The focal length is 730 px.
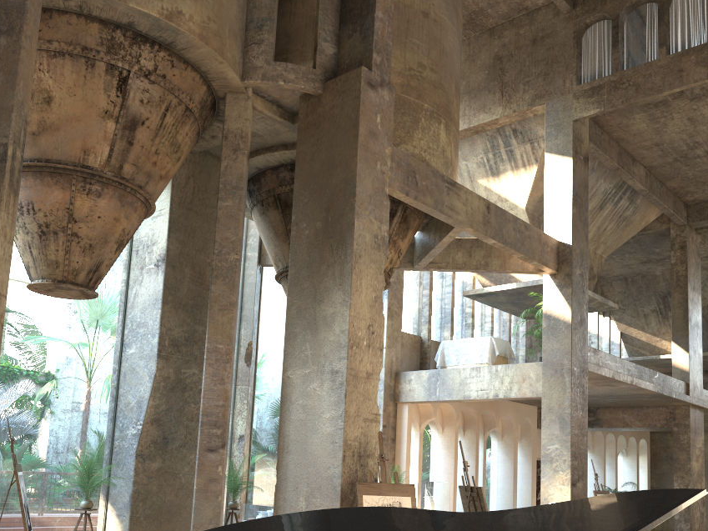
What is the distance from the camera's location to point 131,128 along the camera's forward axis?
8773 mm

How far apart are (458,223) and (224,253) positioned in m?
4.39

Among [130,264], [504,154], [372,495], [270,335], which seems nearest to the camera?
[372,495]

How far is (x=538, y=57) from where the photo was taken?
632 inches

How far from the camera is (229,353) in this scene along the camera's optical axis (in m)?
8.79

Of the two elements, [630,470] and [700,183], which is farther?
[630,470]

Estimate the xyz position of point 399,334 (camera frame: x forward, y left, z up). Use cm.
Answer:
(1736, -109, -164)

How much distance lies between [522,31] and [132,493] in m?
12.4

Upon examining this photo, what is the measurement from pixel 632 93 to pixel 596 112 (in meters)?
0.72

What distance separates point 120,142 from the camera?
8732 mm

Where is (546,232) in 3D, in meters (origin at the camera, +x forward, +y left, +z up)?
(14.83, -3.84, 0.63)

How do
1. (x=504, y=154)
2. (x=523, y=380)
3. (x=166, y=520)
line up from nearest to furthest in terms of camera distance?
(x=166, y=520) → (x=523, y=380) → (x=504, y=154)

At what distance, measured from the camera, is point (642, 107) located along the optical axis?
1563 centimetres

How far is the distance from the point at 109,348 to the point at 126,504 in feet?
125

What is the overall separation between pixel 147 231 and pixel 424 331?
8611 millimetres

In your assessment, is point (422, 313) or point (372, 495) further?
point (422, 313)

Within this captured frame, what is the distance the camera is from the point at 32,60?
7721 mm

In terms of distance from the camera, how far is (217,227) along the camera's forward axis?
9.22m

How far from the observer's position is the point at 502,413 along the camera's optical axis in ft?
64.6

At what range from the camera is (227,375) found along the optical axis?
8.72m

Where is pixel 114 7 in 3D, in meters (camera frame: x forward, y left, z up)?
(8.16, 2.51, 2.67)

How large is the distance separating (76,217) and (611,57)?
11183mm

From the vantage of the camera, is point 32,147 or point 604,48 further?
point 604,48
